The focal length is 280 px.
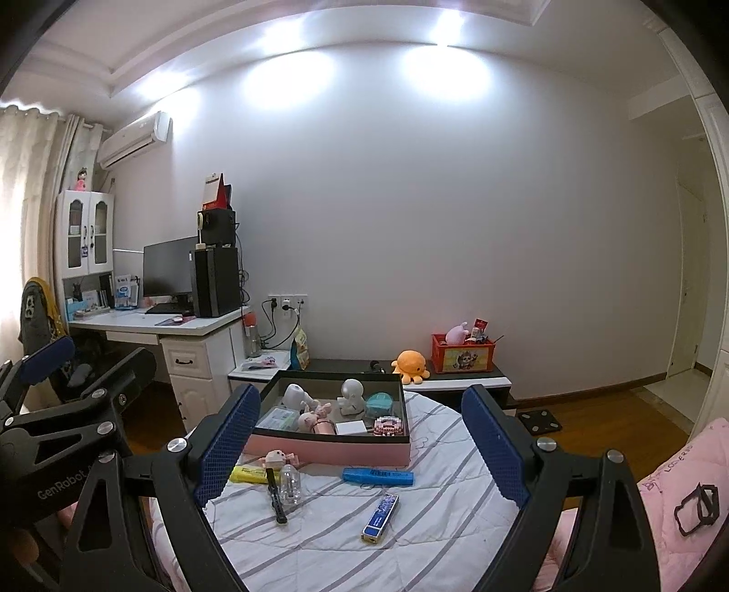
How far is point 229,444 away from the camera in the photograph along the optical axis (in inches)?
3.26

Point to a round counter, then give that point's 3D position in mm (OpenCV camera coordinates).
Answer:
(433,538), at (87, 261, 238)

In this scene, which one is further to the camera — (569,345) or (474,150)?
(569,345)

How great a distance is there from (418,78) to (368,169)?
76.5cm

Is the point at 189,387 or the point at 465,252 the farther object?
the point at 465,252

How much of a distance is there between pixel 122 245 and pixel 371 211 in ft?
6.647

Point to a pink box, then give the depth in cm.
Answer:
(328, 448), 38.2 cm

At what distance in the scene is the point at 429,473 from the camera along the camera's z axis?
0.354 m

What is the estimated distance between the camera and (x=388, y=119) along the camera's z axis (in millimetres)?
1373

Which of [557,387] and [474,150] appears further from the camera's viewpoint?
[557,387]

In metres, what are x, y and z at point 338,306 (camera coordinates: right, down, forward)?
(-0.111, -0.030, 1.601)

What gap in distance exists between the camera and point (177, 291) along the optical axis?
1488 mm

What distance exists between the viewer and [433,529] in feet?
0.822

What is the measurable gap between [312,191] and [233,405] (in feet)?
5.207

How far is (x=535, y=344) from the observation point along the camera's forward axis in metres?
1.550

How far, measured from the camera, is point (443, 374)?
1.390 metres

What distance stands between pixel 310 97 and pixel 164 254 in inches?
53.77

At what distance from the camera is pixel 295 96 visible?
4.511 ft

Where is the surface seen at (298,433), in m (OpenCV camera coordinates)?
(-0.089, 0.179, 0.383)
